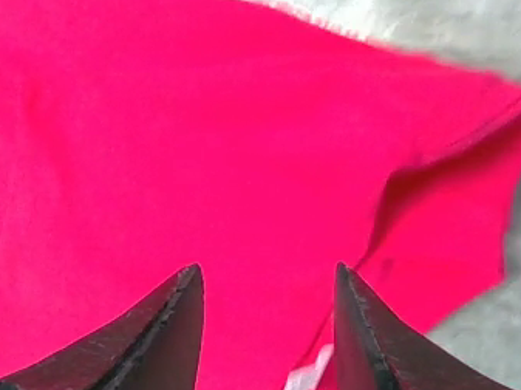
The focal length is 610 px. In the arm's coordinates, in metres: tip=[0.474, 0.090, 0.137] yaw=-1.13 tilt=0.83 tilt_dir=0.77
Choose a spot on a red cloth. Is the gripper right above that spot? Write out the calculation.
Red cloth: pixel (33, 124)
Spot straight below the gripper: (364, 224)
Offset right in the image ≈ -0.174 m
Offset up in the image ≈ 0.042 m
Image right, in the arm's axes = (cos(yaw), sin(yaw)) = (cos(-1.13), sin(-1.13)) = (0.427, -0.904)
Image up, in the arm's axes = (-sin(yaw), cos(yaw)) = (0.904, 0.427)
Move = offset right × image right + offset up × image up = -0.174 × (0.427, -0.904) + 0.042 × (0.904, 0.427) = (-0.036, 0.175) m
New position = tip + move = (0.474, 0.090) + (-0.036, 0.175) = (0.438, 0.265) m
Distance to move = √((-0.036)² + 0.175²) = 0.179 m
Lined up (within 0.02 m)? 0.179 ≥ 0.02, so no
